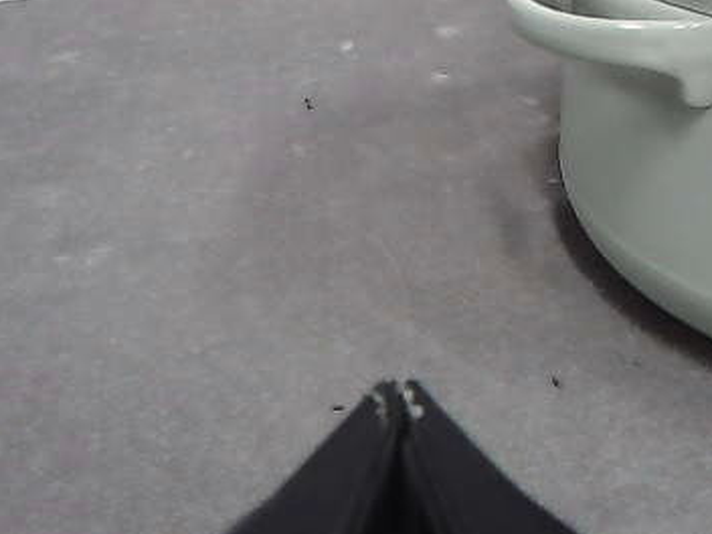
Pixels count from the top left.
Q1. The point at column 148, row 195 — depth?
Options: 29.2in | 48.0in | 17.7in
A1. 17.7in

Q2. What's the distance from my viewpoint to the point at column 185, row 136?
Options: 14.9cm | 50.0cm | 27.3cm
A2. 50.0cm

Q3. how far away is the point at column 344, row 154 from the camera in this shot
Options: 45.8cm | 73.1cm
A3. 45.8cm

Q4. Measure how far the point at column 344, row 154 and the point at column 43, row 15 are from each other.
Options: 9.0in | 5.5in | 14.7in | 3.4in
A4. 14.7in

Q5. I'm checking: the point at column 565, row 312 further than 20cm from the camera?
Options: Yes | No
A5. Yes

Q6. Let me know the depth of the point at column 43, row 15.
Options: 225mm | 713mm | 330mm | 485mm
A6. 713mm

